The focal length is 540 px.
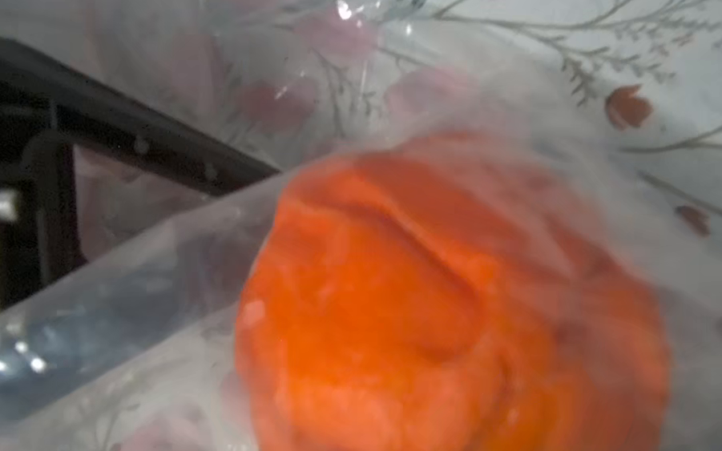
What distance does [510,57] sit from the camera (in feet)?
0.50

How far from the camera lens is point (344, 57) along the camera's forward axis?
0.17 meters

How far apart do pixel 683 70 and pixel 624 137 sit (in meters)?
0.02

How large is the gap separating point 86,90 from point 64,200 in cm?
2.1

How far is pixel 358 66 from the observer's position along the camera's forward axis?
0.552 feet

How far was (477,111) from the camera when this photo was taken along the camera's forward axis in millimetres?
149

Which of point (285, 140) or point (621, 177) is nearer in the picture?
point (621, 177)

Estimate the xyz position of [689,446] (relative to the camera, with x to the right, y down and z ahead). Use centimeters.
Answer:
(6.9, 4.3, 10.6)

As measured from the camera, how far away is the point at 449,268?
0.09 metres

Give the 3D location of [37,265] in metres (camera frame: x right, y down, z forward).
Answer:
(-0.062, 0.008, 0.106)

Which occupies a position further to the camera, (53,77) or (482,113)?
(482,113)

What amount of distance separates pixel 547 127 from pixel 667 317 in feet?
0.17

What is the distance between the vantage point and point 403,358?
8.2 cm

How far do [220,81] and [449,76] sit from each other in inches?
3.04

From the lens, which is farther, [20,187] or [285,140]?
[285,140]

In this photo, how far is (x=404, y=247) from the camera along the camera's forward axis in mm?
90

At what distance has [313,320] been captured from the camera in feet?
0.29
